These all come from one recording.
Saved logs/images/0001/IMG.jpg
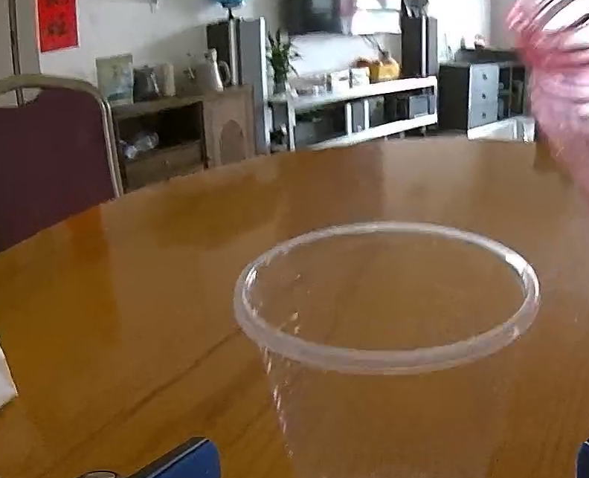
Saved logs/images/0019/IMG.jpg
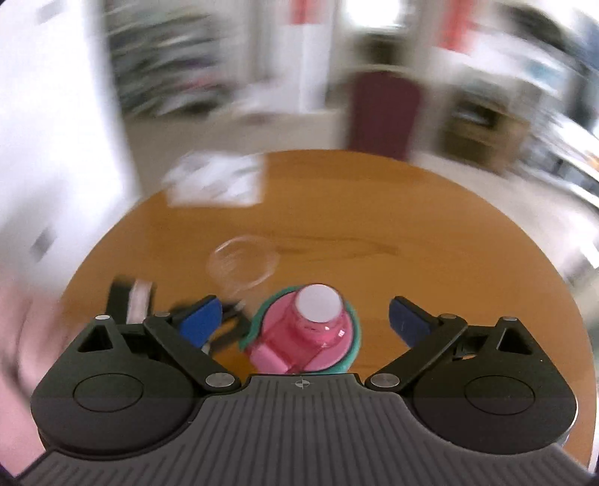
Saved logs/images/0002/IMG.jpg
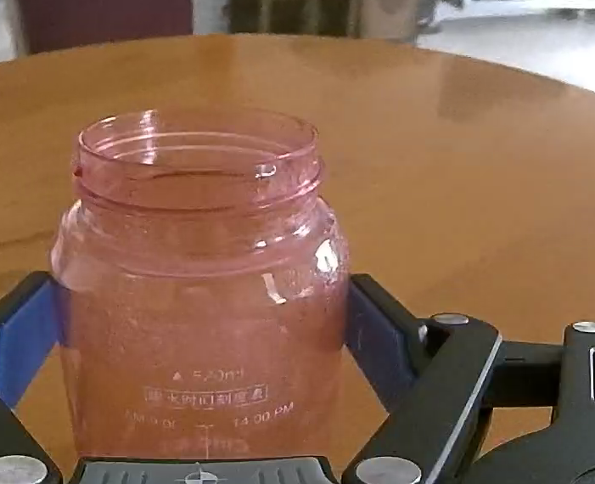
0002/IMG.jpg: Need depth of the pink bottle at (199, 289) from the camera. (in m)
0.105

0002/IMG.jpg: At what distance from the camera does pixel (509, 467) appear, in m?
0.065

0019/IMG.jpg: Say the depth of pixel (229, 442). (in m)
0.044

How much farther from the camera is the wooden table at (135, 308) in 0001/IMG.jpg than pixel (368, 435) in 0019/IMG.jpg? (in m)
0.301

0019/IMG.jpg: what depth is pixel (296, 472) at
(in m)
0.038

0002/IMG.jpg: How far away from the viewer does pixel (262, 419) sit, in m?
0.118

